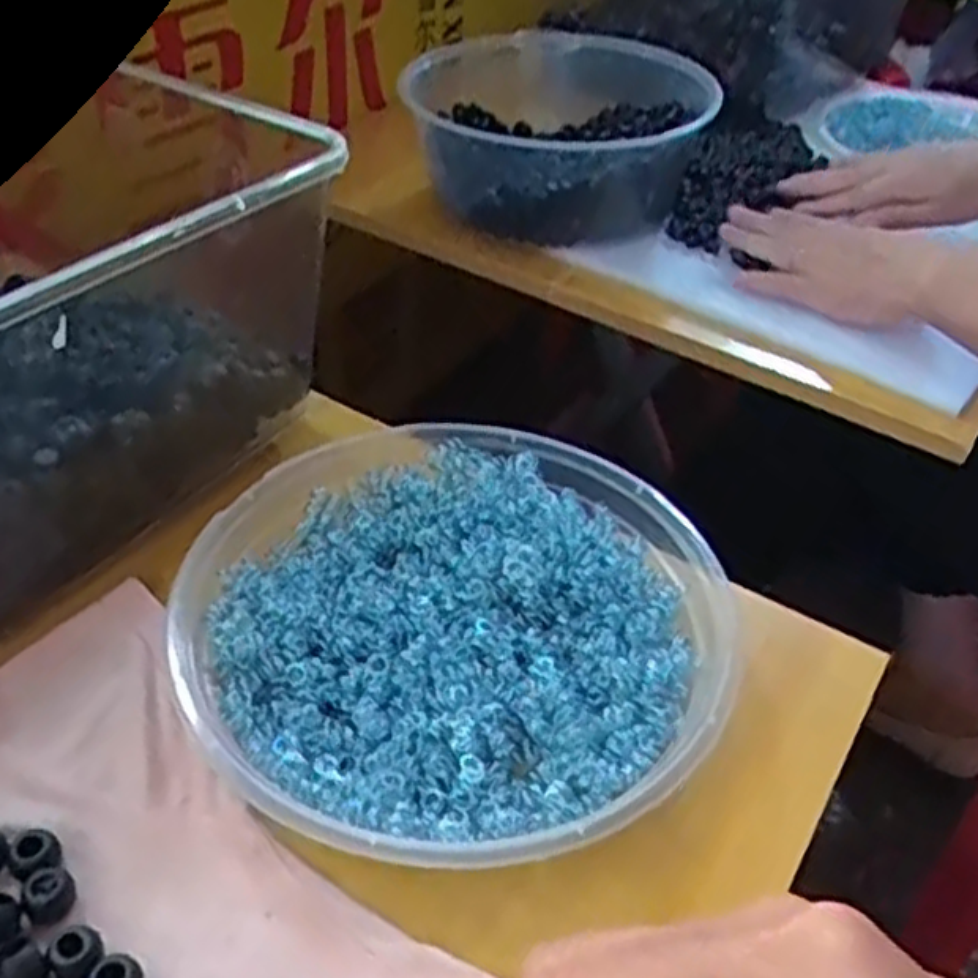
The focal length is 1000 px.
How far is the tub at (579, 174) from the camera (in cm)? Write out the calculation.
Endpoints: (397, 82), (717, 114)
True size ≈ 26.1 cm
Size in pixels = √((717 − 397)² + (114 − 82)²) = 322 px
Distance = focal length × true size ÷ size in pixels = 1000 × 26.1 ÷ 322 = 81.1 cm
